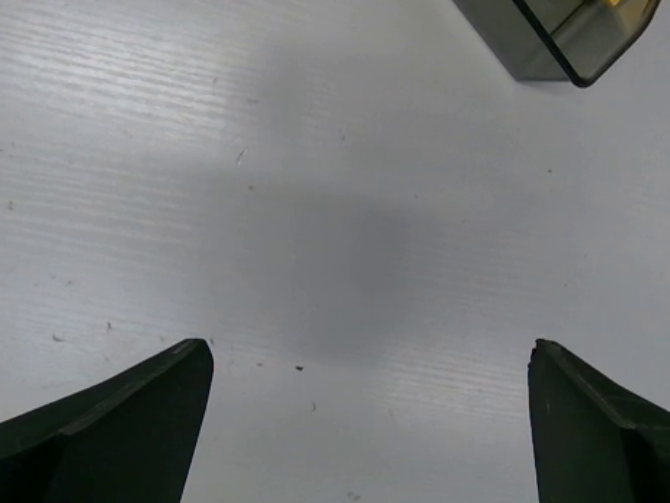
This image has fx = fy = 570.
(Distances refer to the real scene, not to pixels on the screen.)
What's the as-the-crow-flies distance from the spot at pixel [253, 205] to the spot at pixel [320, 317]? Answer: About 6.9 centimeters, straight-line.
Depth-wise, the spot at pixel [324, 16] or the spot at pixel [303, 483]: which comes first? Answer: I'd say the spot at pixel [324, 16].
please estimate depth for the spot at pixel [534, 253] Answer: It's about 31.5 centimeters away.
